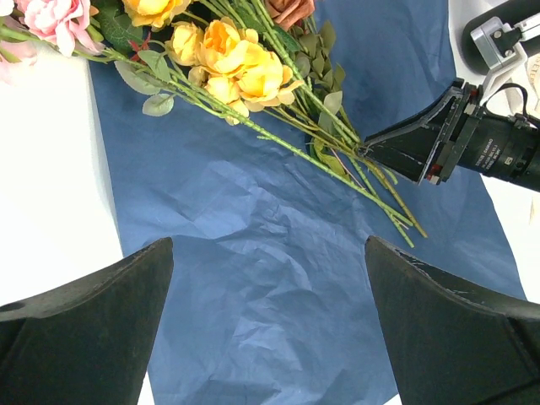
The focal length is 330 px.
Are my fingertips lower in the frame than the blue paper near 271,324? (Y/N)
N
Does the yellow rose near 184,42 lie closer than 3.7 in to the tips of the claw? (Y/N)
N
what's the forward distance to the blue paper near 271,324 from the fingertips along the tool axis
1.4 in
